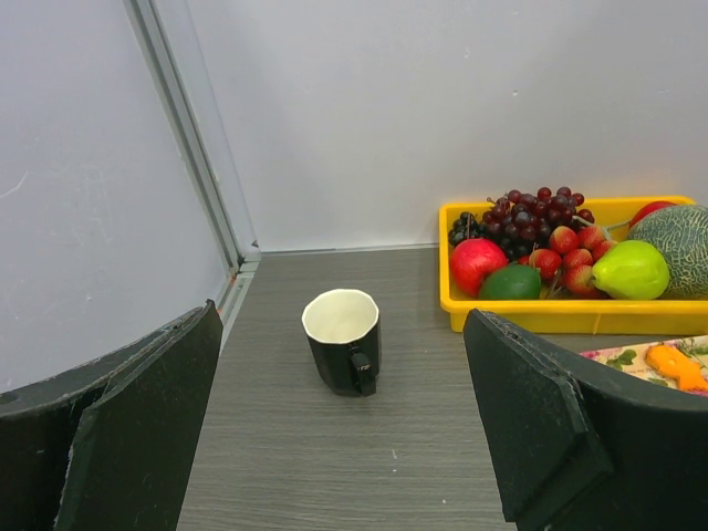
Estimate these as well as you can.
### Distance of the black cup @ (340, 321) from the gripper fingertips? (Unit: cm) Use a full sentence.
The distance from the fingertips to the black cup @ (340, 321) is 36.4cm.

